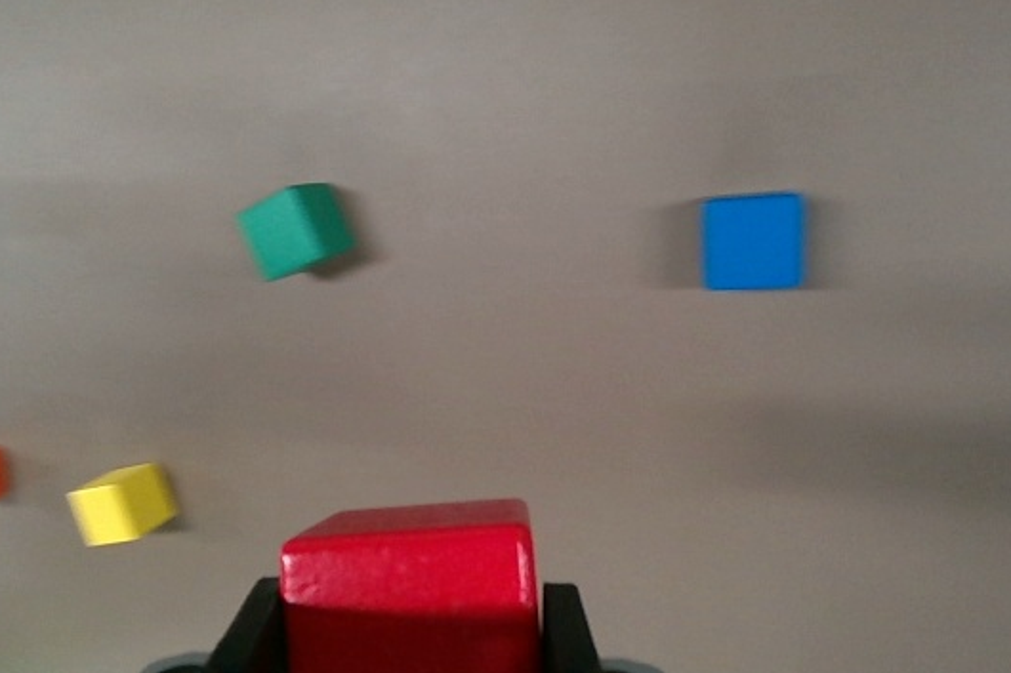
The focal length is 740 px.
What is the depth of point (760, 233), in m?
0.390
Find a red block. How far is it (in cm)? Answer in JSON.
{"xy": [411, 599], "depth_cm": 14.5}
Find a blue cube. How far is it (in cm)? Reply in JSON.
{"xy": [754, 235], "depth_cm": 39.1}
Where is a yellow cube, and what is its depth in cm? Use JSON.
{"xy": [121, 504], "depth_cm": 59.2}
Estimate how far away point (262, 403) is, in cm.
57.9
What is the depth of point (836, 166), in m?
0.415
